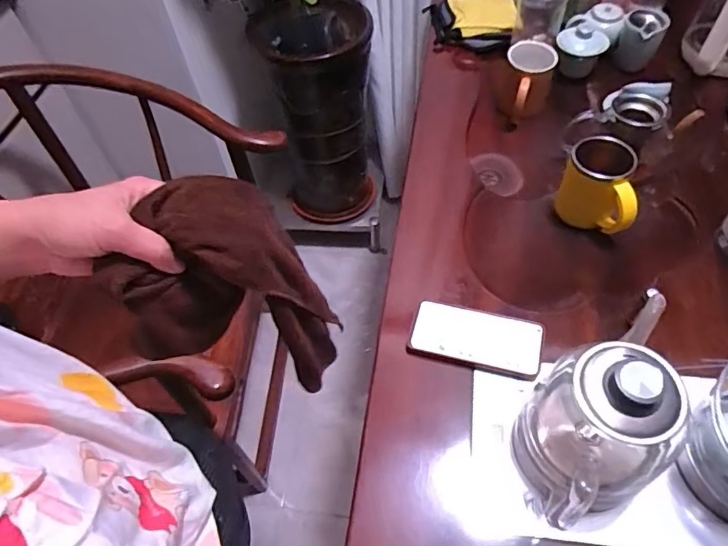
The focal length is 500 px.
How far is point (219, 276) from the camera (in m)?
0.41
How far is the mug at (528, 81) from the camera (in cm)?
87.6
